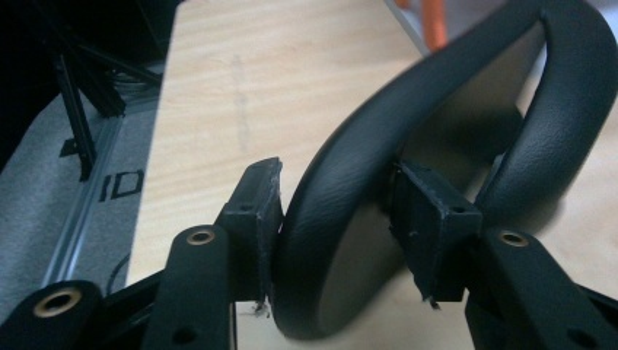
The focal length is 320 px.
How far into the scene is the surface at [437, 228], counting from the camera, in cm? 7.5
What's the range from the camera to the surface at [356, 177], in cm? 9.1
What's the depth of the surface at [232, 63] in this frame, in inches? 13.4
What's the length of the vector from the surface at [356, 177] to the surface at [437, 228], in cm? 2.6
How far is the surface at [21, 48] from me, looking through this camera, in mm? 1235
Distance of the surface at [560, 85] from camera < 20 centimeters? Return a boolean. true
